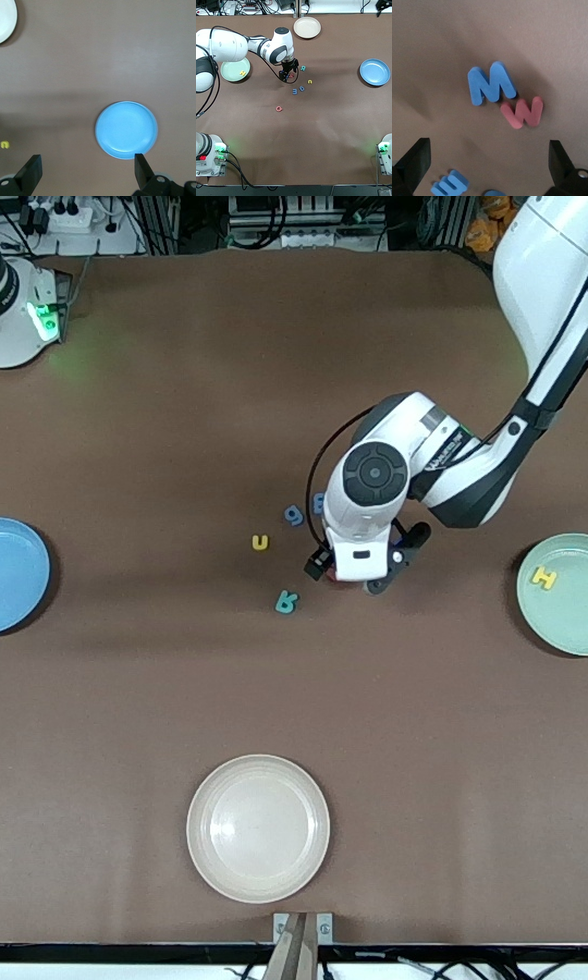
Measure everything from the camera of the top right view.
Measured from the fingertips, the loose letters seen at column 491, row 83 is 5 centimeters away.
